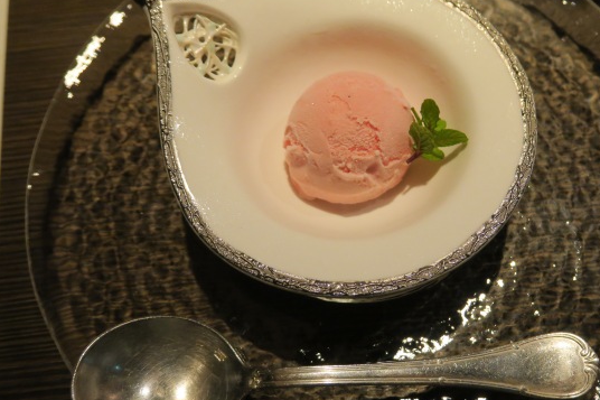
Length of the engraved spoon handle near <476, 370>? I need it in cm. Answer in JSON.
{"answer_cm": 10.8}

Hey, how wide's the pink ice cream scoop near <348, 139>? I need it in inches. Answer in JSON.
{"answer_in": 1.8}

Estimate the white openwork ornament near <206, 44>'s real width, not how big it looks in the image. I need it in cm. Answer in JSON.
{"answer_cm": 1.8}

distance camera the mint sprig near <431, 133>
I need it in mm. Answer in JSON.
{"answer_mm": 263}

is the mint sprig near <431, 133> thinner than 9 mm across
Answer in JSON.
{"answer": false}

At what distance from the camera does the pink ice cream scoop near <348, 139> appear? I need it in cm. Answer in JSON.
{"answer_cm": 27.0}

